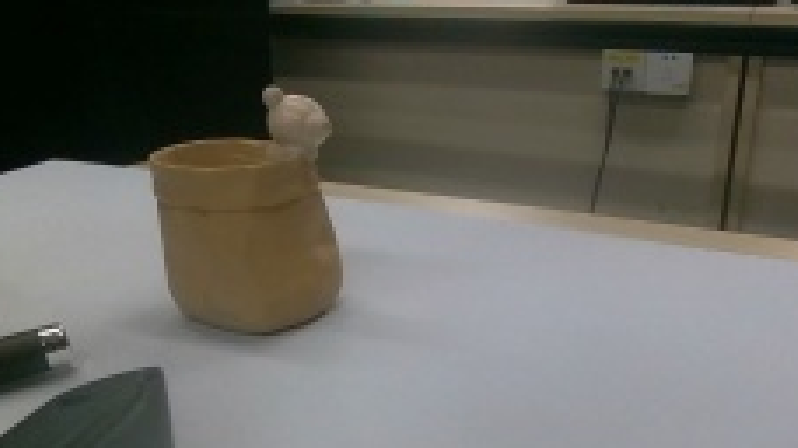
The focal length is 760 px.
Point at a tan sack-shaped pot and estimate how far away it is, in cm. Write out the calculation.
Location: (253, 264)
Edge pixels: (166, 246), (329, 222)
Span in the image = sqrt((329 - 166)^2 + (246 - 222)^2) = 165 px
Physical span ≈ 7.5 cm
Depth = focal length * physical span / span in the image = 760 * 7.5 / 165 = 34.5 cm
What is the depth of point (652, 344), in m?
0.34
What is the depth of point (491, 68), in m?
1.58
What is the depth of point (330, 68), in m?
1.73
